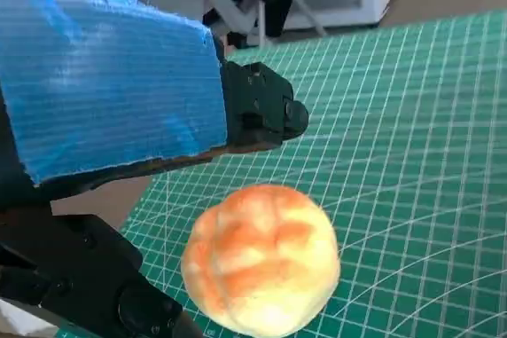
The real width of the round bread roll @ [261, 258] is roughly 7 cm.
